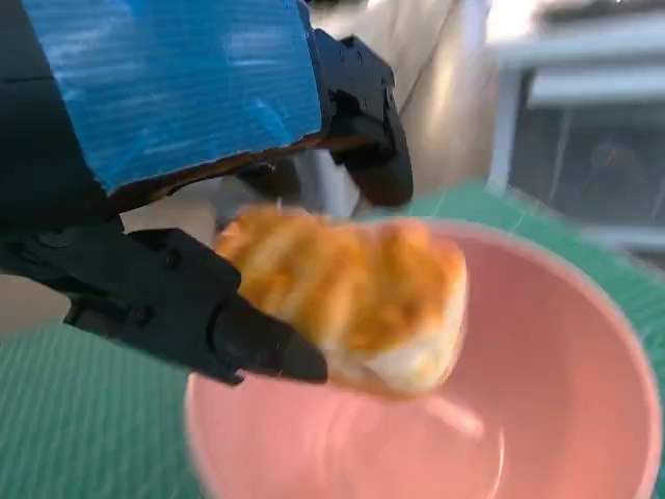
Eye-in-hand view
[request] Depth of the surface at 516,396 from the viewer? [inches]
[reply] ~8.8 inches
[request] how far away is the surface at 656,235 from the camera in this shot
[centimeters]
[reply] ~102.9 centimeters
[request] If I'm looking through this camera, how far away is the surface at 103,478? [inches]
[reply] ~9.8 inches
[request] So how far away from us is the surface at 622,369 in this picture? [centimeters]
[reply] ~16.6 centimeters
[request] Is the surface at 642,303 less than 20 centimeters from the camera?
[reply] nope
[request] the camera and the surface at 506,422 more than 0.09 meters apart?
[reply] yep
